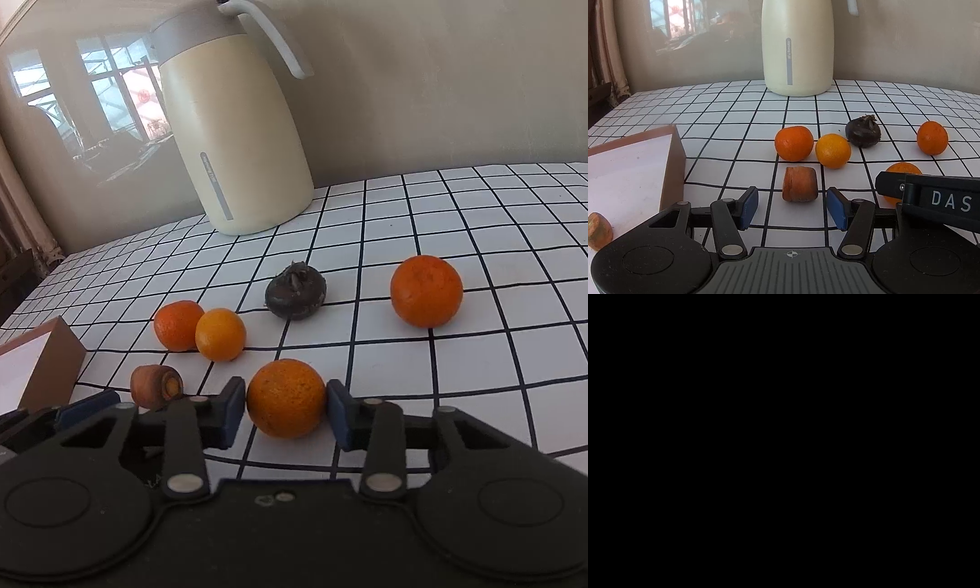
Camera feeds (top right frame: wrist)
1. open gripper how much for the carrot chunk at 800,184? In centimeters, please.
2.6
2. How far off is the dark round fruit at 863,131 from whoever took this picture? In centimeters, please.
22.4
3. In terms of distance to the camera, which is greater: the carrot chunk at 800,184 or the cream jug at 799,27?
cream jug
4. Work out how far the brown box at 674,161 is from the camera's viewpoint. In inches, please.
6.7
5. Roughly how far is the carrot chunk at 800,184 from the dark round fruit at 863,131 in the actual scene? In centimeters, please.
11.4
